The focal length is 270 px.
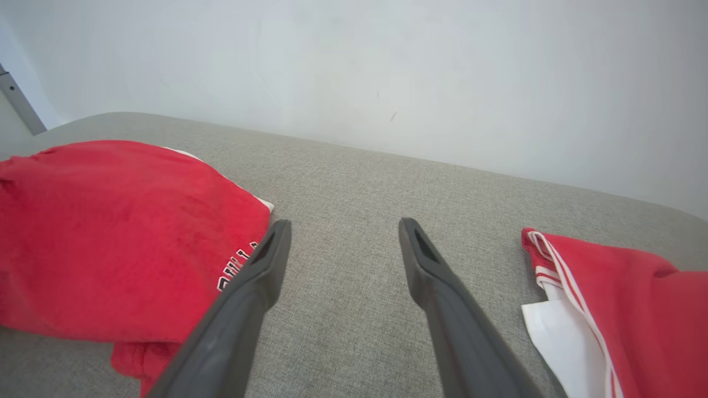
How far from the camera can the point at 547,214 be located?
0.27 metres

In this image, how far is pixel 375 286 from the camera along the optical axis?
19.3 centimetres

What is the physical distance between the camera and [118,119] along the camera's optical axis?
0.45 m

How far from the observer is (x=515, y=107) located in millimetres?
408

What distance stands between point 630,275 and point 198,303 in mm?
260

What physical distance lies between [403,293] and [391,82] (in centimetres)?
38.4

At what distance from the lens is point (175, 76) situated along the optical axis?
59.3 centimetres

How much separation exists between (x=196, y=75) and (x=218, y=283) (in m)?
0.59

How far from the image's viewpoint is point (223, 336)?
64 millimetres

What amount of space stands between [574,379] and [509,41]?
41.0 centimetres

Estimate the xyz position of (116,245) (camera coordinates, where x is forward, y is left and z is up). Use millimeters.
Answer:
(148, 132, -14)

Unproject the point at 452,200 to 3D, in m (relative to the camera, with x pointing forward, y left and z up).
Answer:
(0.275, -0.099, 0.020)

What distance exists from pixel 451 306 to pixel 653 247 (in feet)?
0.96

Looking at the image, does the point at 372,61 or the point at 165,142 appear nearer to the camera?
the point at 165,142

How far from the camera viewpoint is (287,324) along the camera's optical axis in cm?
17.3

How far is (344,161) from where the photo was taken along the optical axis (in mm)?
333

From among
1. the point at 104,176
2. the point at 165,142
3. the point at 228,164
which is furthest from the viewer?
the point at 165,142

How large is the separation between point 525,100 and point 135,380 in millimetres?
525

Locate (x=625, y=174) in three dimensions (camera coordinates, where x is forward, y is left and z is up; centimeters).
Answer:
(40.4, -41.4, 6.9)

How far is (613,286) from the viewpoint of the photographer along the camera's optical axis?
6.54 inches

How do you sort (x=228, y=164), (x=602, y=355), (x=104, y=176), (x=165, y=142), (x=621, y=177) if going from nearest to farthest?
(x=602, y=355) → (x=104, y=176) → (x=228, y=164) → (x=165, y=142) → (x=621, y=177)

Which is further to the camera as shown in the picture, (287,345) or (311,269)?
(311,269)
